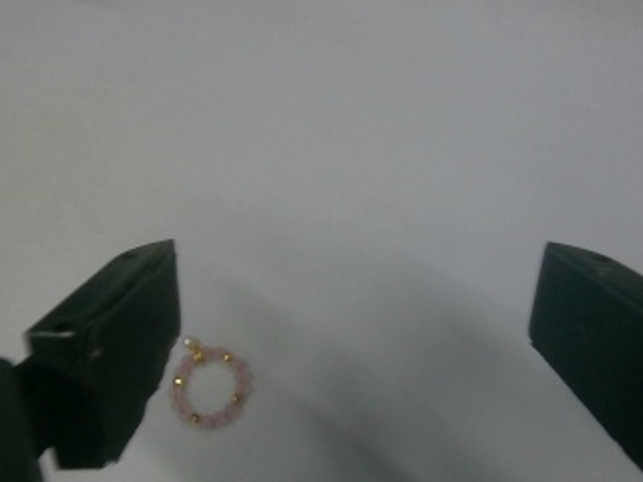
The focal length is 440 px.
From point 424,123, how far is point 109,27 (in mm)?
206

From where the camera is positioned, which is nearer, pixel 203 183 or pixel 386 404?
pixel 386 404

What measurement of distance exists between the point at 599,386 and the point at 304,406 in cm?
9.5

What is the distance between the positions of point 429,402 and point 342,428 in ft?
0.102

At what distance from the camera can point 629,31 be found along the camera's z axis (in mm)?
275

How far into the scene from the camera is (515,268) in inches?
7.08

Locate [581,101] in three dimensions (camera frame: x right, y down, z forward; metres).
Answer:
(0.141, -0.075, 0.238)

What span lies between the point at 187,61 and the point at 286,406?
7.98 inches

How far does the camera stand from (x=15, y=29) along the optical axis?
0.879 feet

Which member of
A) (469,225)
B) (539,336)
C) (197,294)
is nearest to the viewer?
(539,336)

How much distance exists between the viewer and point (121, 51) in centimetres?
25.7

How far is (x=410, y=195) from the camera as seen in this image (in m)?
0.200

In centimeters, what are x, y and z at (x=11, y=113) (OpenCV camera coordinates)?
(-16.4, -6.8, 22.6)

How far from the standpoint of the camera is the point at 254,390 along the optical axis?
15.1 cm

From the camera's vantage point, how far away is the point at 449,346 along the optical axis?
16.1 centimetres

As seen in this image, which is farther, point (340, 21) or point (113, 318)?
point (340, 21)

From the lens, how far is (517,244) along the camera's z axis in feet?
0.611
